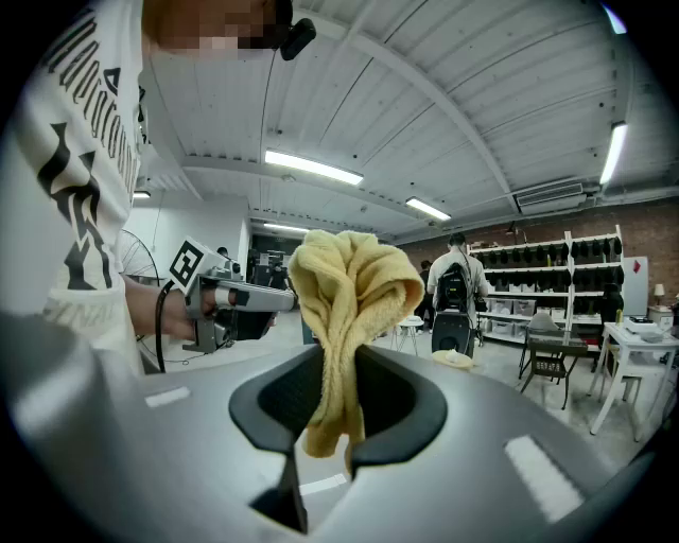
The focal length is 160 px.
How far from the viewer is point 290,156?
148.9cm

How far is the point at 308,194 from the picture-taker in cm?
321.8

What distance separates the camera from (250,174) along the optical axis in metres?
2.056

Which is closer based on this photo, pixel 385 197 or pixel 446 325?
pixel 446 325

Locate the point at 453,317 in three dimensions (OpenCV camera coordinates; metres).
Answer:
(1.022, 0.483, 1.272)

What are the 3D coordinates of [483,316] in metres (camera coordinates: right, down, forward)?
(2.889, 1.053, 2.589)

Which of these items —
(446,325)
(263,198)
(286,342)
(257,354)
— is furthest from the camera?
(263,198)

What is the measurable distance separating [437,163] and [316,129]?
177.3cm

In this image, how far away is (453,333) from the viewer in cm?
125.6

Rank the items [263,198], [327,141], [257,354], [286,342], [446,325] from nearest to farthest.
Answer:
[446,325]
[327,141]
[257,354]
[286,342]
[263,198]

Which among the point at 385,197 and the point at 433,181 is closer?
the point at 433,181

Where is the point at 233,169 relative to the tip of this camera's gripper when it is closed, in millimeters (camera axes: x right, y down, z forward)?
(-1643, -1511, 1802)

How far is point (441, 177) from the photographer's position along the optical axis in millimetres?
2230

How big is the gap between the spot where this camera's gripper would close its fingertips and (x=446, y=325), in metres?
1.617

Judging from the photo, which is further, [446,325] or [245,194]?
[245,194]

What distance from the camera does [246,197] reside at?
3.210 metres

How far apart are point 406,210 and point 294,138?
2719 millimetres

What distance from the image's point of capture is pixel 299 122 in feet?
4.695

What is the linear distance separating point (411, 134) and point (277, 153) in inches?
62.05

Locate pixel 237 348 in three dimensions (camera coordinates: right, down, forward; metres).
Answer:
(-1.757, 1.369, 2.178)

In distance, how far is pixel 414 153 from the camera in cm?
183.2

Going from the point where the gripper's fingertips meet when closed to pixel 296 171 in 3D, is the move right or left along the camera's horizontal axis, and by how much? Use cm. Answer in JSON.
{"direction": "left", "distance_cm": 75.2}

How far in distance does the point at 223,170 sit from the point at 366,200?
2.499 meters

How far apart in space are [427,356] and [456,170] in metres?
3.123

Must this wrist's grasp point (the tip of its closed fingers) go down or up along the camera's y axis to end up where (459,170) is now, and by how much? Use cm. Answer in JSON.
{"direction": "up", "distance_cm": 156.0}

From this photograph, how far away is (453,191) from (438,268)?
2.149 meters

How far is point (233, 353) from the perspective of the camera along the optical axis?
1985mm
